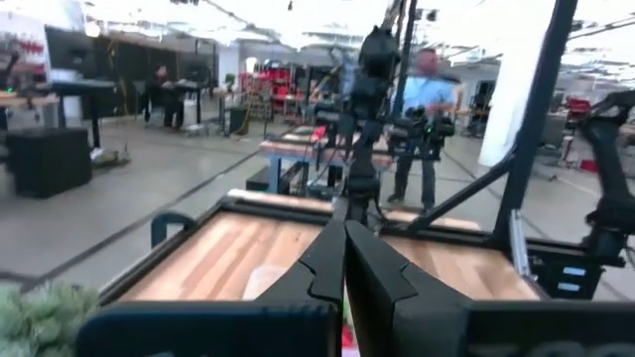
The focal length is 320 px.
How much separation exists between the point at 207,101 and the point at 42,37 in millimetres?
2257

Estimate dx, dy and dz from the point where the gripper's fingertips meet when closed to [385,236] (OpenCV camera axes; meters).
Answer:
(0.156, 0.119, 0.704)

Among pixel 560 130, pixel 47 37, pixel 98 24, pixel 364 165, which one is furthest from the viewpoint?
pixel 560 130

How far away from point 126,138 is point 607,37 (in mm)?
6769

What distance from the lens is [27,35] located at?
10.273 feet

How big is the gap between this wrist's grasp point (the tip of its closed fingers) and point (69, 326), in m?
0.313

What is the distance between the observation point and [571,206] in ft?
11.401

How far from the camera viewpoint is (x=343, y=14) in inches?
163.97

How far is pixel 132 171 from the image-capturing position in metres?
3.666

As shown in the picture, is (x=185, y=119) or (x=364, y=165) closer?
(x=364, y=165)

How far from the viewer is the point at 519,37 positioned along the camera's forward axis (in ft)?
12.654

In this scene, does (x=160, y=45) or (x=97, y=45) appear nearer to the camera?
(x=97, y=45)

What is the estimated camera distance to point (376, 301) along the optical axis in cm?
6.9

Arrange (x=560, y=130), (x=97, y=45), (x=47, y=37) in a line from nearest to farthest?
(x=47, y=37) < (x=97, y=45) < (x=560, y=130)

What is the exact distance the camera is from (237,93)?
191.96 inches

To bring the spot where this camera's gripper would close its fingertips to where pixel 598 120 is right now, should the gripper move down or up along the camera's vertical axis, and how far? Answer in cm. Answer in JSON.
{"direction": "up", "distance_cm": 17.9}

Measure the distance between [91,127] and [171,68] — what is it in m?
1.522

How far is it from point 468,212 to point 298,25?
319.8 centimetres

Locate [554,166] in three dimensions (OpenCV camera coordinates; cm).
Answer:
(384.2, -26.2, 522.1)

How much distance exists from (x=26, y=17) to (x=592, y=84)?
21.488 feet

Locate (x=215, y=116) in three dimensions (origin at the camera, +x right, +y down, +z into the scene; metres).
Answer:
(-1.739, -1.094, 5.356)

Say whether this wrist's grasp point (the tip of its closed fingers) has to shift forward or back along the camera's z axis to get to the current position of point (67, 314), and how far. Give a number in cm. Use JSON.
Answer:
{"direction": "forward", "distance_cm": 18.2}

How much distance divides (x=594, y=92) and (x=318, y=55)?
12.107 ft

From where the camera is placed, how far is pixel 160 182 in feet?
11.099

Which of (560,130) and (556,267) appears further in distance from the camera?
(560,130)

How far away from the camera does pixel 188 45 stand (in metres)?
4.730

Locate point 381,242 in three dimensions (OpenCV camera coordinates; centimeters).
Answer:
(1.7, 1.6, 8.7)
